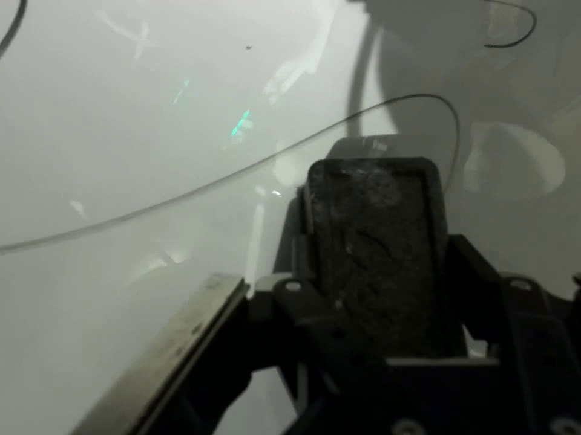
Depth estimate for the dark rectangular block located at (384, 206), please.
6.4 in.
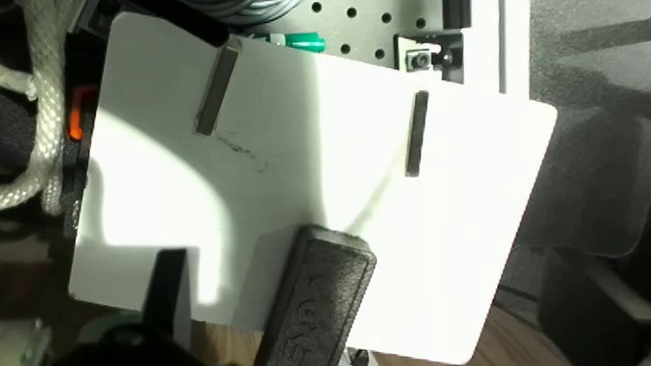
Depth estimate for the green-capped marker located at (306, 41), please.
17.8 in.
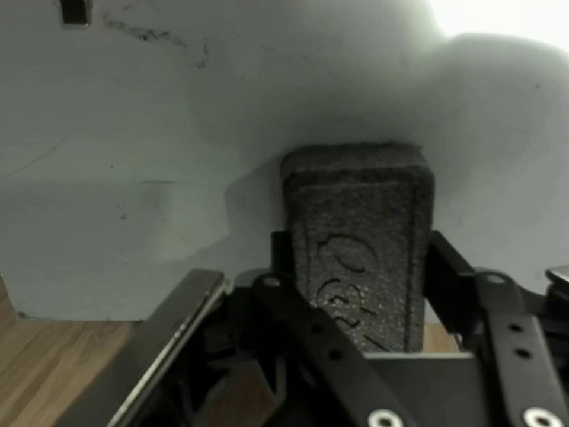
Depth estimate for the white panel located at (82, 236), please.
7.9 in.
